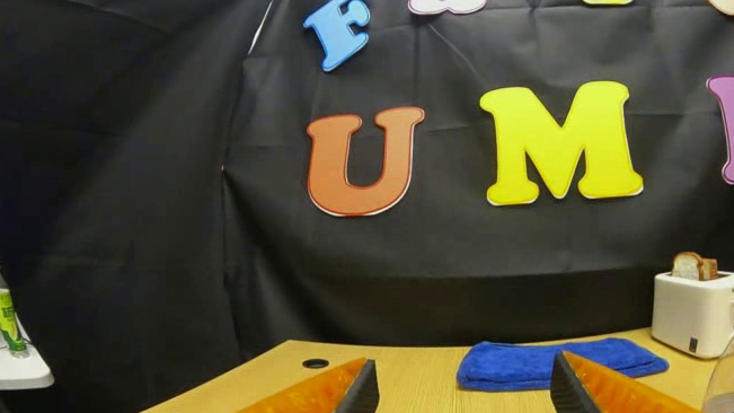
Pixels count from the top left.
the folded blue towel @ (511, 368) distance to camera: 0.49 metres
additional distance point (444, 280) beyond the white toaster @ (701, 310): 0.36 metres
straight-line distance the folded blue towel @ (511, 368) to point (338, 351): 0.39 metres
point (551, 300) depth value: 0.64 metres
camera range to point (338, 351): 0.73 metres
